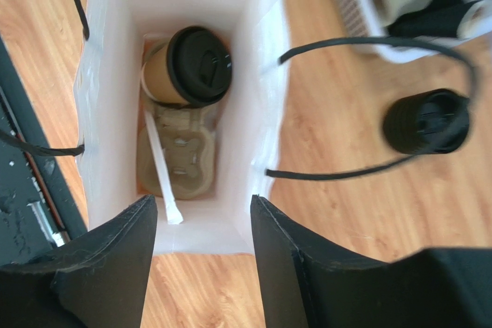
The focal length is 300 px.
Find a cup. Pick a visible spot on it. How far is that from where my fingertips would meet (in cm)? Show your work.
Where the fingertips would meet: pixel (202, 201), depth ≈ 14.9 cm
Cup: pixel (187, 69), depth ≈ 32.3 cm
Ahead = object depth - fingertip depth = 32.3 - 14.9 = 17.4 cm
Right of the fingertips ≈ -1.7 cm
Down from the fingertips ≈ -12.2 cm
Total distance = √(ahead² + right² + down²) = √(17.4² + (-1.7)² + (-12.2)²) = 21.3 cm
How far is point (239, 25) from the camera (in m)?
0.31
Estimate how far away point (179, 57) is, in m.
0.32
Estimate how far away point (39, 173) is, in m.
0.45
